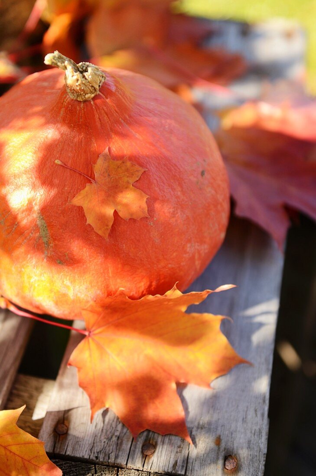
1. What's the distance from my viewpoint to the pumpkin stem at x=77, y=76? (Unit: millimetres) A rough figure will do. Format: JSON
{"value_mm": 487}
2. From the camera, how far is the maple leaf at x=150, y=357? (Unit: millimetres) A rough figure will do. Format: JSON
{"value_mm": 539}
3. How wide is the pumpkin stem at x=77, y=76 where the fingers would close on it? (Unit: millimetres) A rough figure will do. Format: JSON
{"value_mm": 24}
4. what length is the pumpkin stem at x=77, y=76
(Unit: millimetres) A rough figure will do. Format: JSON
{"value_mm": 42}
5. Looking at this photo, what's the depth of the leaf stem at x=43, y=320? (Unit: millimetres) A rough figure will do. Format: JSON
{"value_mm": 551}
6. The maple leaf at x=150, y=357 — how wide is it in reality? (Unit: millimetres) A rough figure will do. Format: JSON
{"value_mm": 119}
